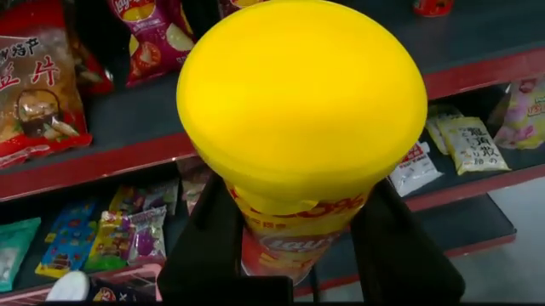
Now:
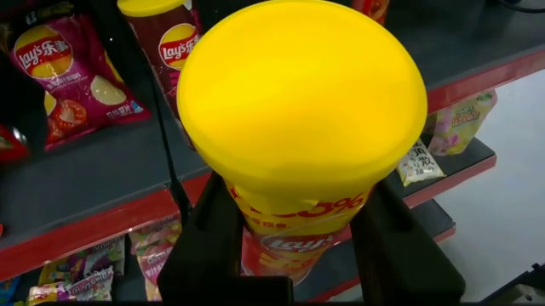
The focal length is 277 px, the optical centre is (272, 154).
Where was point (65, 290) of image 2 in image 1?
[127, 218]
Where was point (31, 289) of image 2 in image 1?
[103, 213]
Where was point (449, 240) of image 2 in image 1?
[504, 249]
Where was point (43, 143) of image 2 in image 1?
[125, 80]
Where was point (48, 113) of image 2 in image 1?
[131, 54]
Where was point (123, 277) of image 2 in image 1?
[173, 216]
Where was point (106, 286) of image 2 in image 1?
[159, 221]
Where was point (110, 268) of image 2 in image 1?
[164, 206]
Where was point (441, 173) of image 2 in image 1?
[505, 167]
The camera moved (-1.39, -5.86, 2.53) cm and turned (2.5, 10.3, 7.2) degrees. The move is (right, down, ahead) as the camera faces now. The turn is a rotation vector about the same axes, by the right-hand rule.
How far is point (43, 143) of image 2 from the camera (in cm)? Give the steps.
In image 1: (125, 80)
Lens distortion: small
Corrected for the turn = (125, 80) rotated by (-2.5, -10.3, -7.2) degrees = (47, 109)
Parallax in y = 109 − 143 = -34 px
Pixels from centre = 109 − 154 = -45 px
Depth = (focal length × move down − pixels from centre × move ahead) / parallax = (277 × (-5.86) − (-45) × 2.53) / (-34) = (-1623.22 − (-113.85)) / (-34) = -1509.37 / (-34) = 44.4 cm
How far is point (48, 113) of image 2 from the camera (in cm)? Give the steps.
In image 1: (131, 54)
Lens distortion: small
Corrected for the turn = (131, 54) rotated by (-2.5, -10.3, -7.2) degrees = (51, 80)
Parallax in y = 80 − 113 = -33 px
Pixels from centre = 80 − 154 = -74 px
Depth = (focal length × move down − pixels from centre × move ahead) / parallax = (277 × (-5.86) − (-74) × 2.53) / (-33) = (-1623.22 − (-187.22)) / (-33) = -1436 / (-33) = 43.5 cm
